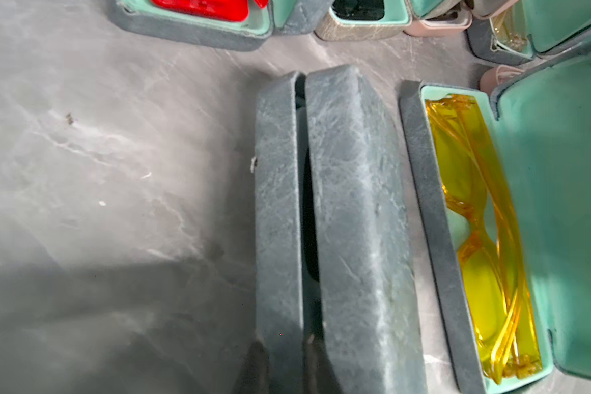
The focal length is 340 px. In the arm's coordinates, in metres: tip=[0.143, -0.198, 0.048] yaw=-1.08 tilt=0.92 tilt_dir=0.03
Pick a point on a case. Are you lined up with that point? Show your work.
Case: pixel (581, 137)
Spot straight below the gripper: (297, 354)
Offset right in the picture ≈ 0.174 m
Offset up in the picture ≈ 0.090 m
Picture right, in the arm's axes = (cos(yaw), sin(yaw)) = (cos(-1.08), sin(-1.08)) = (0.471, -0.882)
Picture up, in the arm's axes = (-sin(yaw), cos(yaw)) = (0.882, 0.471)
Move = offset right × picture right + offset up × picture up = 0.174 × (0.471, -0.882) + 0.090 × (0.882, 0.471) = (0.161, -0.111) m
Goal = tip + move = (0.143, -0.198) + (0.161, -0.111) = (0.304, -0.309) m
Length of the move = √(0.161² + (-0.111)²) = 0.196 m
Lined up (within 0.02 m)? 0.196 ≥ 0.02, so no
